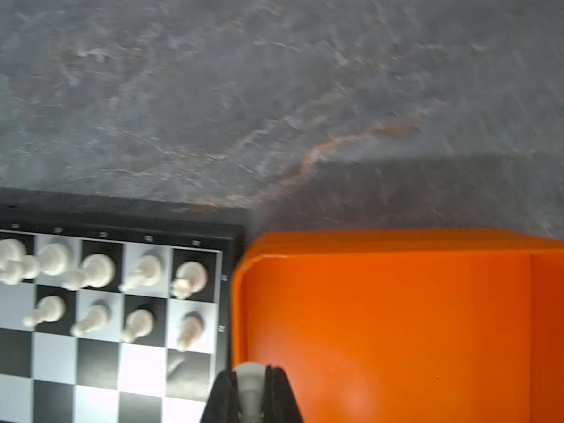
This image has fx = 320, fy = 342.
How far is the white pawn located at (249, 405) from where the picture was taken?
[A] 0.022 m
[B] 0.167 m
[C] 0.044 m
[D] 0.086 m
[D] 0.086 m
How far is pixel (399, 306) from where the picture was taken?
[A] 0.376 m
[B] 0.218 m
[B] 0.218 m
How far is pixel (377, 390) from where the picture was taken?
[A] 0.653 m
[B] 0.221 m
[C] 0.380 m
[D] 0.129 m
[B] 0.221 m
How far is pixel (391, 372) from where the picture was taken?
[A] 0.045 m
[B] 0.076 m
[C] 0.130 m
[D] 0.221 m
[D] 0.221 m
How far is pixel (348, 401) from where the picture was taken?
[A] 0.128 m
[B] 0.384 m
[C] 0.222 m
[C] 0.222 m
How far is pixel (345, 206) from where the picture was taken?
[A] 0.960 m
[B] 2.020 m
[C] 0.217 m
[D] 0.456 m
[C] 0.217 m
